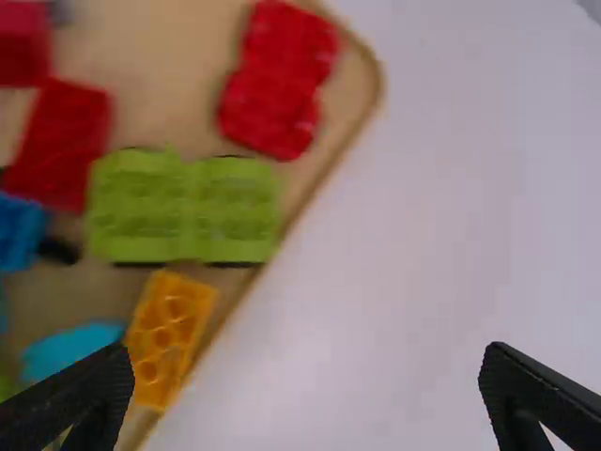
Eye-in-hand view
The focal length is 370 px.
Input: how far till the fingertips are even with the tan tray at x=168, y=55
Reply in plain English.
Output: The approach-axis offset between the TCP and the tan tray at x=168, y=55 is 17.5 cm.
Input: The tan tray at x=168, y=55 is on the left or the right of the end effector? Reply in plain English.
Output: The lateral correction needed for the tan tray at x=168, y=55 is to the left.
